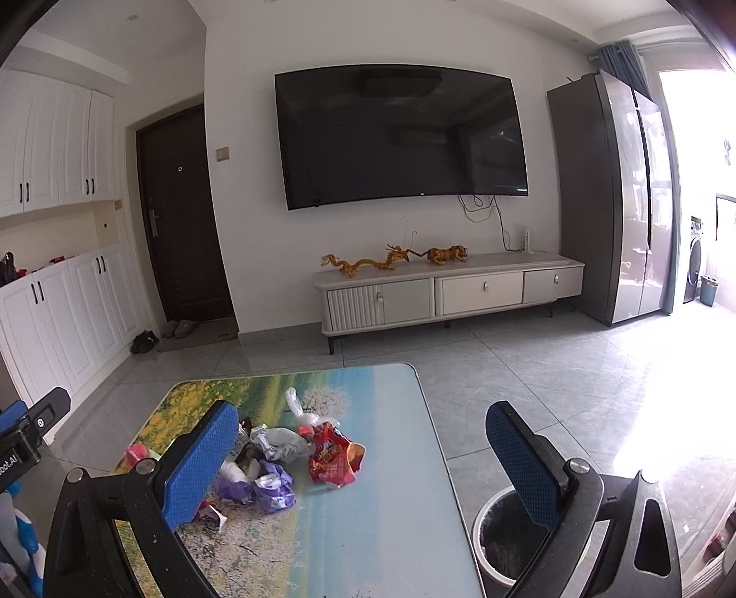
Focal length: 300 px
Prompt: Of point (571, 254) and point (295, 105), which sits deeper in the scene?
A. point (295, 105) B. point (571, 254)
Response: B

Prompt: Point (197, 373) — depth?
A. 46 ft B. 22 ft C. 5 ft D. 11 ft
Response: C

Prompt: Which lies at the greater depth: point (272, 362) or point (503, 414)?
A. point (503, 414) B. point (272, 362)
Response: B

